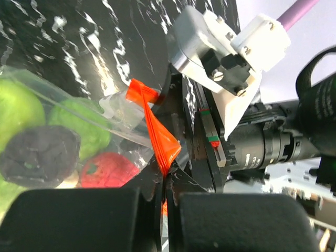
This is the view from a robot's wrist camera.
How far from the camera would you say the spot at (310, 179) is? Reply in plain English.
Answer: That's 14.5 inches.
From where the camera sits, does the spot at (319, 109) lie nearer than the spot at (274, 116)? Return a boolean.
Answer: true
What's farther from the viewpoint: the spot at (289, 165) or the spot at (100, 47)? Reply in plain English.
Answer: I think the spot at (289, 165).
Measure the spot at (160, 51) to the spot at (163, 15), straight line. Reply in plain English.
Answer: Estimated: 2.6 inches.
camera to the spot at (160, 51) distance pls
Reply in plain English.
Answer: Estimated at 15.0 inches.
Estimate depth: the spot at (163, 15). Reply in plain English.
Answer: 14.8 inches.
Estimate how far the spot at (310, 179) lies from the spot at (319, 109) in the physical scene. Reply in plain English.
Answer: Roughly 11.8 inches in a straight line.
